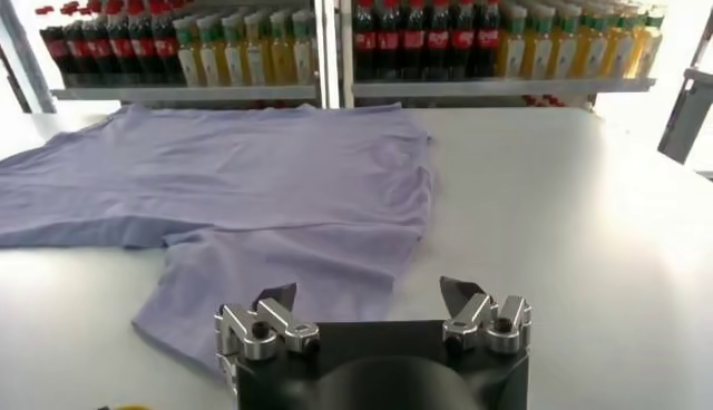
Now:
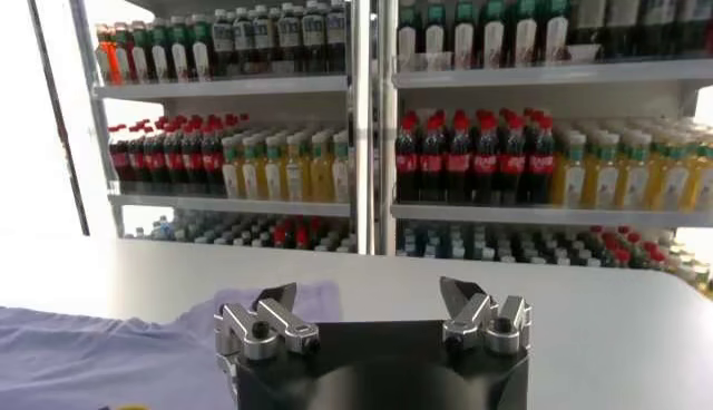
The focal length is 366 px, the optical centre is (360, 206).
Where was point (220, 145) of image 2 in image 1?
[171, 28]
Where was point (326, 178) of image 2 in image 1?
[288, 61]
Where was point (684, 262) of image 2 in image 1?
hidden
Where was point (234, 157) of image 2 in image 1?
[189, 41]
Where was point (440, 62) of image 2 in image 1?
out of view
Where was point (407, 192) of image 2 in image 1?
[366, 71]
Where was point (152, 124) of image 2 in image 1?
[84, 6]
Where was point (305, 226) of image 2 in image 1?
hidden
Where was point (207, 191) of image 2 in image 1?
[164, 80]
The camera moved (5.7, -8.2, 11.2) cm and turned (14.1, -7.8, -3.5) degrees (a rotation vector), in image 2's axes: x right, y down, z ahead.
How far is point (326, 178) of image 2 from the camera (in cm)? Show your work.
Same point in image 1: (288, 61)
Lens distortion: small
Corrected for the turn = (288, 61) rotated by (-14.1, 7.8, 3.5) degrees = (347, 157)
Parallax in x = 347 − 326 = 21 px
Pixels from centre = 347 − 360 = -13 px
Depth = (focal length × move right − pixels from centre × move ahead) / parallax = (366 × 5.7 − (-13) × 11.2) / 21 = (2086.2 − (-145.6)) / 21 = 2231.8 / 21 = 106.3 cm
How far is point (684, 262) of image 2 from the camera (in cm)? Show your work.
Same point in image 1: hidden, so can't triangulate
Depth ≈ 94.2 cm
